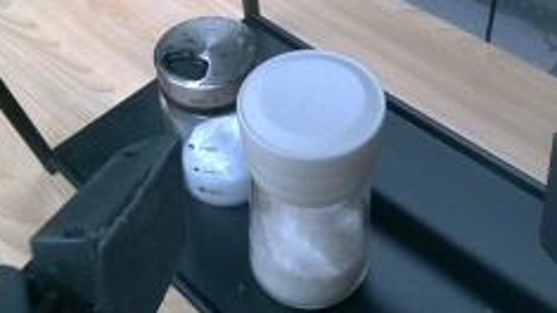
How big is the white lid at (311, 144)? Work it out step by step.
Real size ≈ 6.2 cm
Edges: (311, 50), (311, 205)
Size in pixels = 205 - 50 = 155 px
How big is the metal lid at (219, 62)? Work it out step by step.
Real size ≈ 4.9 cm
Edges: (155, 62), (254, 62)
Size in pixels = 254 - 155 = 99 px
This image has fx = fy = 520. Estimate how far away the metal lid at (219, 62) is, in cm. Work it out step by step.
Depth = focal length × real size / size in pixels = 520 × 4.9 / 99 = 25.7 cm
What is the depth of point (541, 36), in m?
1.442
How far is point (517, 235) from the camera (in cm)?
31.2
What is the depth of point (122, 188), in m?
0.077
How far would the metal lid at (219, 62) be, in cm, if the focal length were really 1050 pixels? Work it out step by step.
Depth = focal length × real size / size in pixels = 1050 × 4.9 / 99 = 52.0 cm
